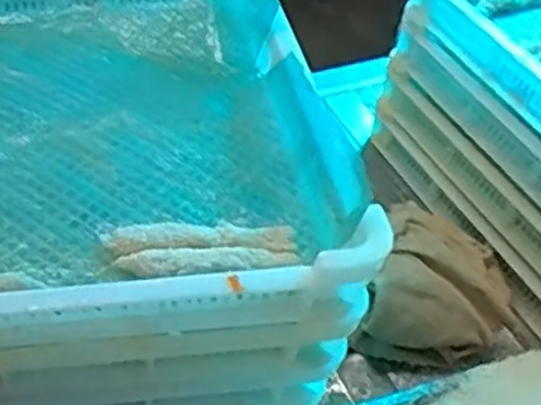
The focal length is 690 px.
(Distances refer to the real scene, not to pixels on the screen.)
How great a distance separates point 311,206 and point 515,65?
0.33m

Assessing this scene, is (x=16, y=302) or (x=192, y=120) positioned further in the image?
(x=192, y=120)

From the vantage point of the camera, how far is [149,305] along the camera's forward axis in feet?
1.38

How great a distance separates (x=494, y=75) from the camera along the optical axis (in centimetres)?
76.2

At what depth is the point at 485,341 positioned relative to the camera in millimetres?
722

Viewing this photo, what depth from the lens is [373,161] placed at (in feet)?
3.08

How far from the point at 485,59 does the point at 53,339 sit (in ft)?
1.75

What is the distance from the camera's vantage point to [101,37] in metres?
0.63

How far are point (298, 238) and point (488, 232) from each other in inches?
15.20

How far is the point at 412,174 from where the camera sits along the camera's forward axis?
3.114 ft

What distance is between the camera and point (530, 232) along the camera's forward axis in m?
0.76

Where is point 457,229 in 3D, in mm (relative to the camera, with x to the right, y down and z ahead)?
(199, 34, 845)

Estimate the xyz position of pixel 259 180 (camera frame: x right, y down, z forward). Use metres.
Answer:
(-0.012, -0.016, 0.539)

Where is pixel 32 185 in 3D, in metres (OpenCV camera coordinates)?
(-0.175, -0.013, 0.488)

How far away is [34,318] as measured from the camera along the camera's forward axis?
1.341 feet

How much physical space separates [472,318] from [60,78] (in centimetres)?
44.1

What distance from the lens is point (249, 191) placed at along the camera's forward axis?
528mm

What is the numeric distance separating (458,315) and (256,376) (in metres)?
0.27

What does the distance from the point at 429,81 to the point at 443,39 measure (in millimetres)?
48
